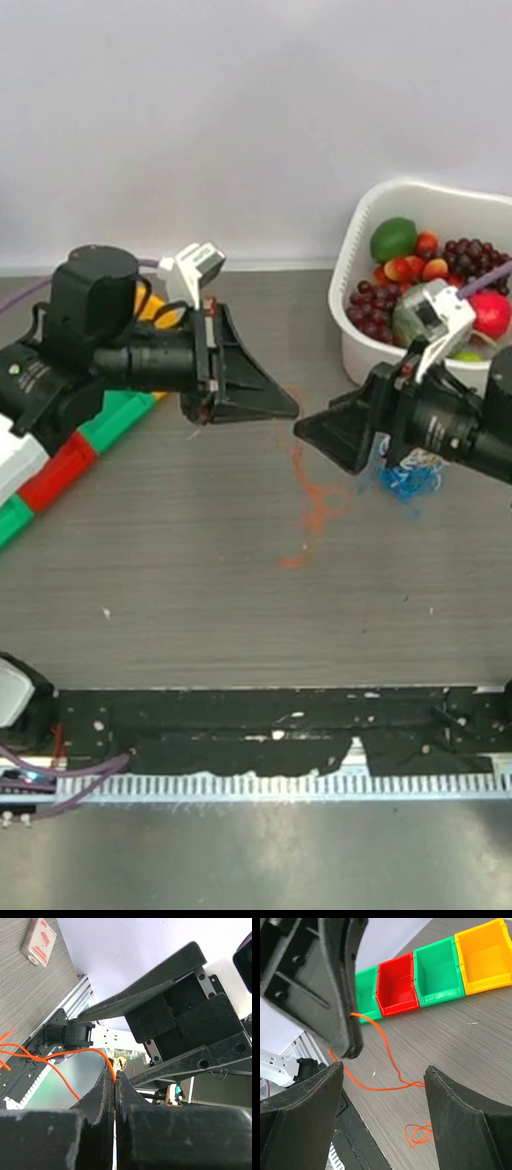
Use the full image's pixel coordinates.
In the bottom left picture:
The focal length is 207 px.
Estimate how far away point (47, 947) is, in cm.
55.6
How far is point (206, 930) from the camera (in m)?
0.574
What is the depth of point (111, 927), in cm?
64.2
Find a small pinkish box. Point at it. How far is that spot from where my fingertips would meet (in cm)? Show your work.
Where the fingertips would meet: pixel (113, 1070), depth ≈ 14.9 cm
Small pinkish box: pixel (39, 941), depth ≈ 52.6 cm
Ahead = object depth - fingertip depth = 52.6 - 14.9 = 37.7 cm
Right of the fingertips ≈ -20.0 cm
Down from the fingertips ≈ -28.4 cm
Total distance = sqrt(ahead^2 + right^2 + down^2) = sqrt(37.7^2 + (-20.0)^2 + (-28.4)^2) = 51.3 cm
